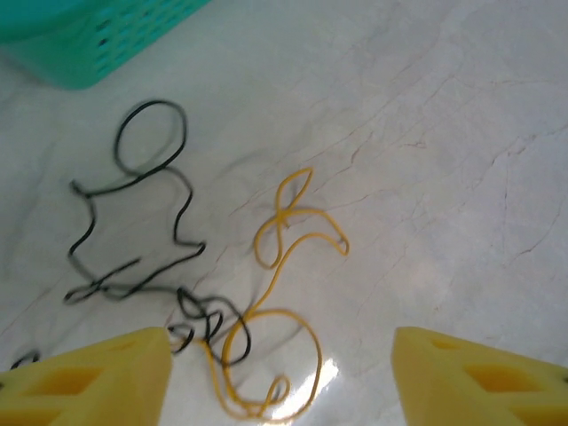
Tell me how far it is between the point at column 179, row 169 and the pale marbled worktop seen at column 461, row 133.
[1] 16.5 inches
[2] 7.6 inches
2

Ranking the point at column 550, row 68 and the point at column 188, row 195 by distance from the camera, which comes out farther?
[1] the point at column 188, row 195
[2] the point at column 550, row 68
2

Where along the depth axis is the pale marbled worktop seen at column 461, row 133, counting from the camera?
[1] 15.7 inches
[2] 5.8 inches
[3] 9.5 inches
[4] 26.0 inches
3

